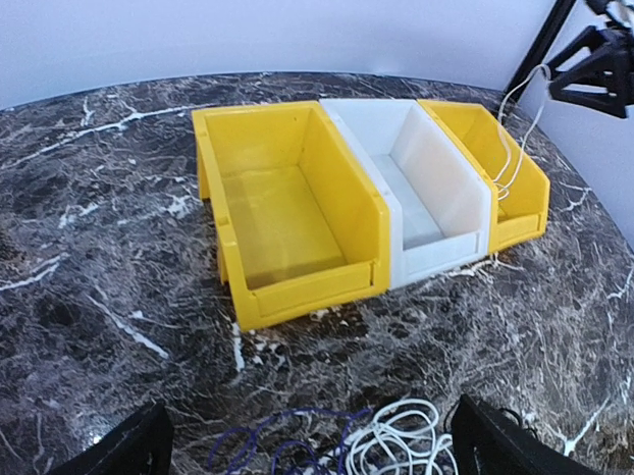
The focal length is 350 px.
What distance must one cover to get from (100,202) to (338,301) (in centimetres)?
24.0

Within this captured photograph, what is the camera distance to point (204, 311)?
257 mm

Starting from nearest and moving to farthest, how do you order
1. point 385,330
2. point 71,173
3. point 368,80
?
point 385,330, point 71,173, point 368,80

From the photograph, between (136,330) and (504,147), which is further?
(504,147)

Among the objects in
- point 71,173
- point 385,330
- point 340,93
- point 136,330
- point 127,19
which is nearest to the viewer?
point 136,330

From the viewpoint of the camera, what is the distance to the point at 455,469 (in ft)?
0.71

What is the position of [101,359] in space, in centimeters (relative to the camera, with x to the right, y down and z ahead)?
(-15.8, 9.0, 21.3)

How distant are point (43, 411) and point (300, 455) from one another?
191 mm

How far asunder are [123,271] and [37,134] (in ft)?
0.82

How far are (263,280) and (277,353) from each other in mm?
61

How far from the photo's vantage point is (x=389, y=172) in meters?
0.39

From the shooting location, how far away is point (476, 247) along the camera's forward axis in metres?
0.31

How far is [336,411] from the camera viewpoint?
233mm

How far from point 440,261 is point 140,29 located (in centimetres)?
47.1

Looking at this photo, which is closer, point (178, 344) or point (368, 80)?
point (178, 344)

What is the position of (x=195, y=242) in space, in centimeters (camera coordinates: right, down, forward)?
(-10.5, 0.4, 29.0)

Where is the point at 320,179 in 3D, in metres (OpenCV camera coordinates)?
(0.003, -0.054, 0.325)

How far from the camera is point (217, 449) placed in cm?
20.0

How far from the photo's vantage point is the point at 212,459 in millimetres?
195

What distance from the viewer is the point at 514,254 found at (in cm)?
37.0

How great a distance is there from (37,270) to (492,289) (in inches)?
17.23

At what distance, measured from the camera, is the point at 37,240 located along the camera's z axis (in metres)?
0.25

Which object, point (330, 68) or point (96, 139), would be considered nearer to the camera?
point (96, 139)
